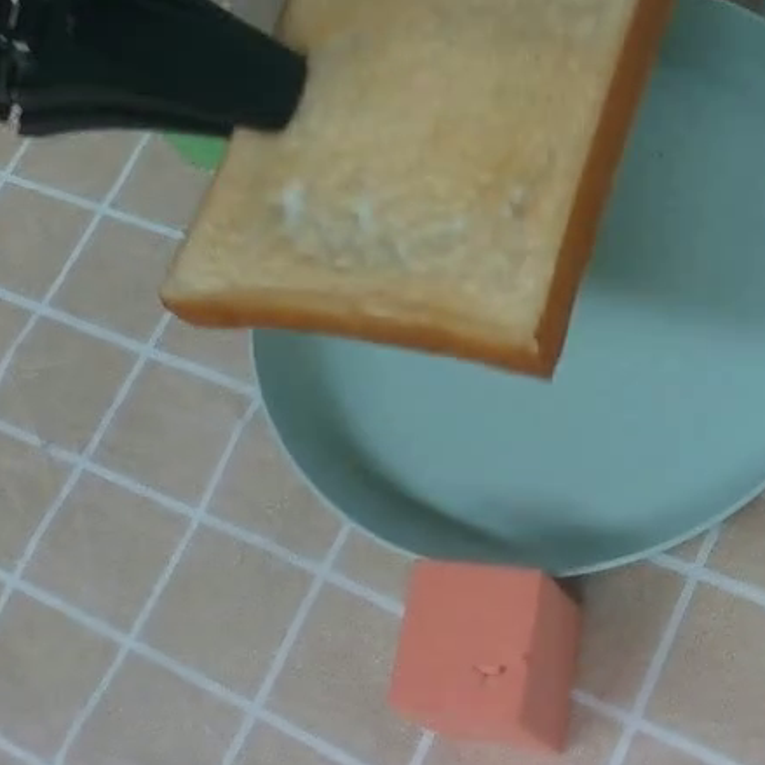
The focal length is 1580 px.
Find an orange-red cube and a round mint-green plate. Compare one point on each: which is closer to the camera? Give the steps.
Orange-red cube: pixel (492, 621), depth ≈ 38.3 cm
Round mint-green plate: pixel (485, 464), depth ≈ 44.0 cm
Comparison: 38.3 < 44.0
Closer to the camera: orange-red cube
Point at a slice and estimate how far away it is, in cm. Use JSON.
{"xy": [392, 229], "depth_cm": 38.2}
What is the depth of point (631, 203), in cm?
46.6
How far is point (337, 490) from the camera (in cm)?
44.0
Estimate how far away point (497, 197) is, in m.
0.371
